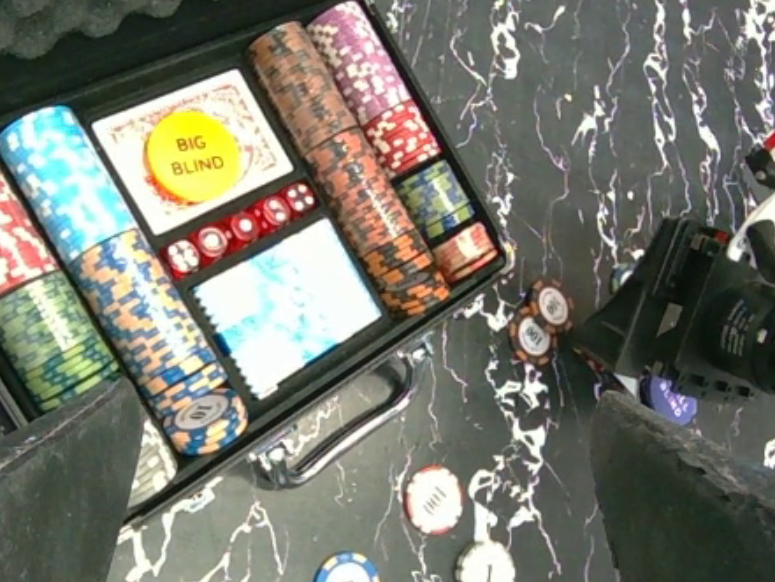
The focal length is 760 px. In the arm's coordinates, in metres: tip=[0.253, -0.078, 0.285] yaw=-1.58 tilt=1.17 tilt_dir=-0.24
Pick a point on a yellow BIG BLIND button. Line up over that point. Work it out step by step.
Yellow BIG BLIND button: at (190, 143)
Going straight down, the gripper lands at: (110, 453)
Gap right in the picture ≈ 0.021 m
Gap up in the picture ≈ 0.158 m
Picture right, in the arm's axes = (cos(yaw), sin(yaw)) = (cos(-1.58), sin(-1.58)) = (-0.009, -1.000)
Picture up, in the arm's axes = (-sin(yaw), cos(yaw)) = (1.000, -0.009)
Move = gap right × picture right + gap up × picture up = 0.021 × (-0.009, -1.000) + 0.158 × (1.000, -0.009) = (0.158, -0.022) m
Target = tip + move = (0.253, -0.078) + (0.158, -0.022) = (0.411, -0.100) m
Length of the move = √(0.158² + (-0.022)²) = 0.160 m
Lined up before moving (within 0.02 m)? 0.160 ≥ 0.02, so no
